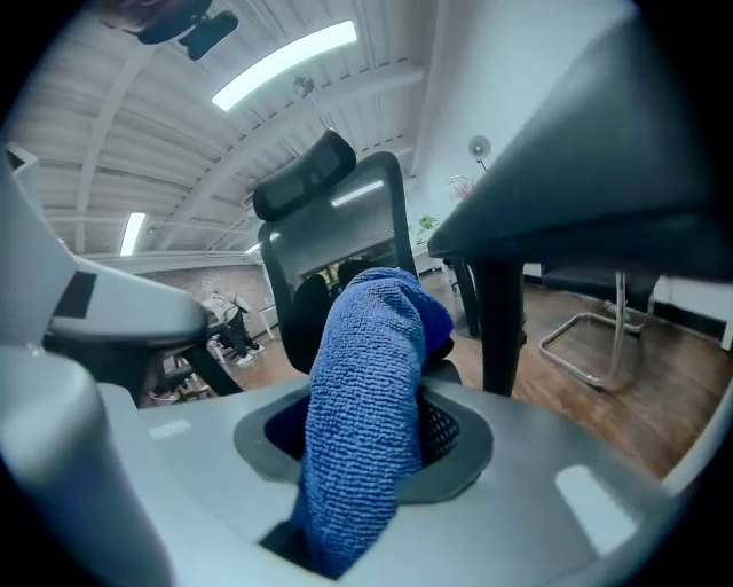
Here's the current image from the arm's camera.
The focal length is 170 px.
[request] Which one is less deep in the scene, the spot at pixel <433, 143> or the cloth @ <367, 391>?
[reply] The cloth @ <367, 391>.
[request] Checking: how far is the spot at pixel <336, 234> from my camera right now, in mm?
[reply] 443 millimetres.
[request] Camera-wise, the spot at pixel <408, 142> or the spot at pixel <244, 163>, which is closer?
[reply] The spot at pixel <244, 163>.
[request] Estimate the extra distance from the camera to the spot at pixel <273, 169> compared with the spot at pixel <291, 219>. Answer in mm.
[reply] 2043 millimetres.
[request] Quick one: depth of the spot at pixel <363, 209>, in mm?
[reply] 416 millimetres.
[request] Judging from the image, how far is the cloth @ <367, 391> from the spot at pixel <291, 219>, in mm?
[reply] 563 millimetres.
